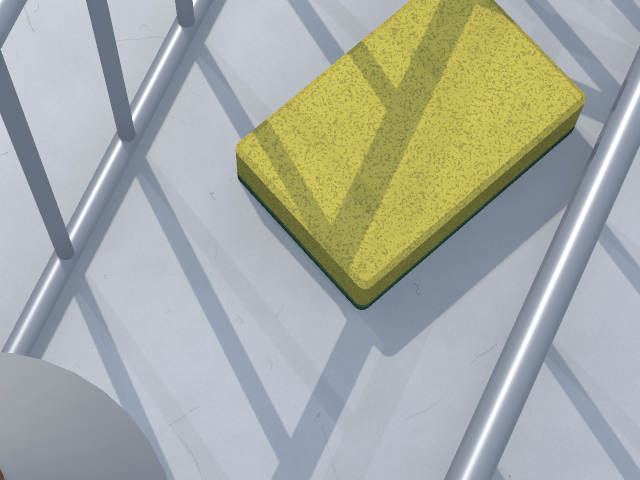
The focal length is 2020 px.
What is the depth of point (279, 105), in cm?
71.6
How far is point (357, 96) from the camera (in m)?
0.683
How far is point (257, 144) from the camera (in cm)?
67.8
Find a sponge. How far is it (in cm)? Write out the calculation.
Pixel: (407, 140)
Edge pixels: (290, 236), (525, 33)
Size in pixels = sqrt((525 - 290)^2 + (236 - 33)^2) = 311 px
Actual size ≈ 10.6 cm
Distance from the camera = focal length * actual size / size in pixels = 2020 * 10.6 / 311 = 68.8 cm
